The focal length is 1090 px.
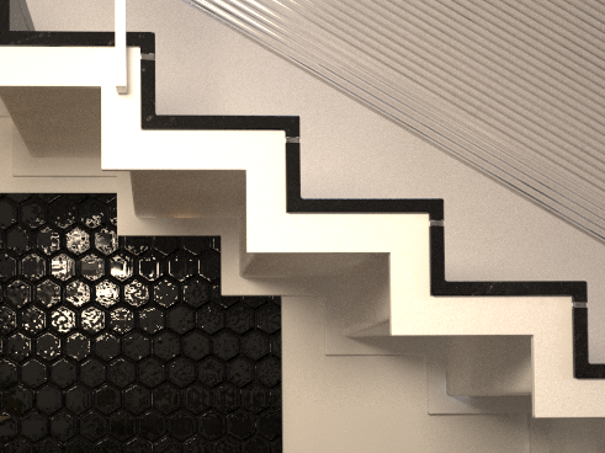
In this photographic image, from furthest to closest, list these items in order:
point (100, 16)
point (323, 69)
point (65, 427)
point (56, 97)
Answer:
1. point (100, 16)
2. point (65, 427)
3. point (56, 97)
4. point (323, 69)

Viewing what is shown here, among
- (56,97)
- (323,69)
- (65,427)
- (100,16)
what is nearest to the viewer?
(323,69)

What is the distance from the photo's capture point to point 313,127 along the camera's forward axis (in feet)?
10.6

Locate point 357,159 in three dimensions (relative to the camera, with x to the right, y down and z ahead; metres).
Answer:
(0.16, -0.19, 3.22)

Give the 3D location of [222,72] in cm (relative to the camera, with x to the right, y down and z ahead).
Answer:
(-23, -44, 321)

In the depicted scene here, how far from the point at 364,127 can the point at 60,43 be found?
1204 millimetres

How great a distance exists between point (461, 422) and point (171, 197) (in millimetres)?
1068

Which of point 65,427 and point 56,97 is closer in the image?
point 56,97

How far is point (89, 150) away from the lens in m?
3.01

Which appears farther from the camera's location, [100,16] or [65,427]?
[100,16]

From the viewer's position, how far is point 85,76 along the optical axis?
2.24 m

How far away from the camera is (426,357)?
10.3ft

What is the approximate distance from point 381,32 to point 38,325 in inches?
52.1

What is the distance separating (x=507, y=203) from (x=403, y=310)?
1.10 m

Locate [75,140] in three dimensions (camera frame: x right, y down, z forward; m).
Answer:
(-0.60, -0.23, 2.89)

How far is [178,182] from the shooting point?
262 centimetres

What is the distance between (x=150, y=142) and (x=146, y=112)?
6 cm

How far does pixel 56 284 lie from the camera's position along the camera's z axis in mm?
3027

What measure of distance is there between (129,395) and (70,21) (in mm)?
1084

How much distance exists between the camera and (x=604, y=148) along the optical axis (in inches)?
90.6

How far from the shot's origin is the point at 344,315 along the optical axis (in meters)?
3.09

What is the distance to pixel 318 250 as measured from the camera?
7.37ft
